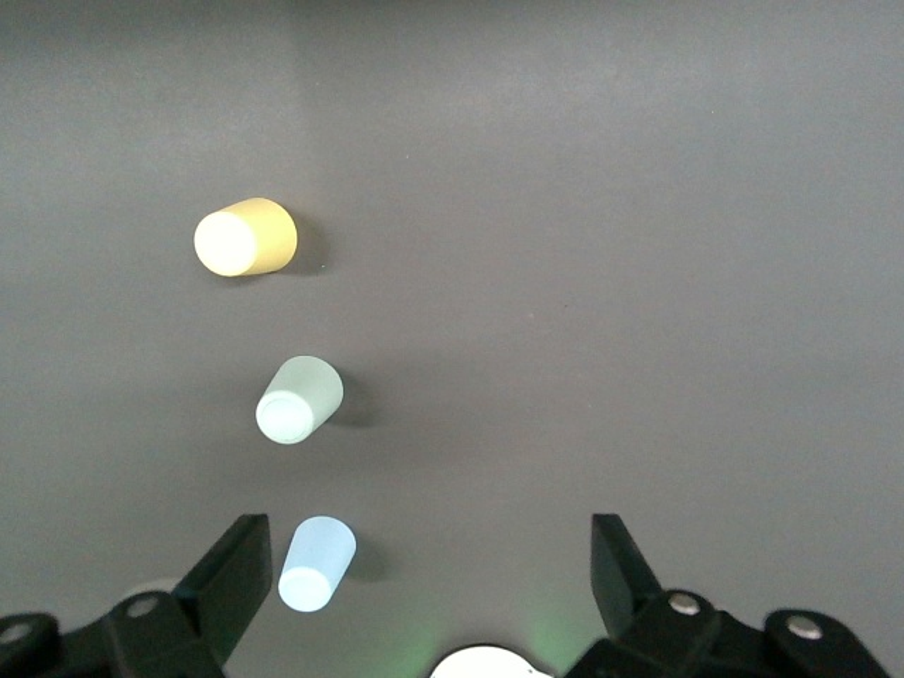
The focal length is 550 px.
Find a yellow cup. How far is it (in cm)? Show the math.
Location: (249, 239)
Endpoints: (234, 205), (257, 273)
Size in the image = √((257 − 234)² + (273 − 205)²) = 72 px
Actual size ≈ 6.3 cm
Distance = focal length × actual size ÷ size in the image = 550 × 6.3 ÷ 72 = 48.1 cm
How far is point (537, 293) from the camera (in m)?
0.568
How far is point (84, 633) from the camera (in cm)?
10.8
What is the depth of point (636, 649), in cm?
9.1
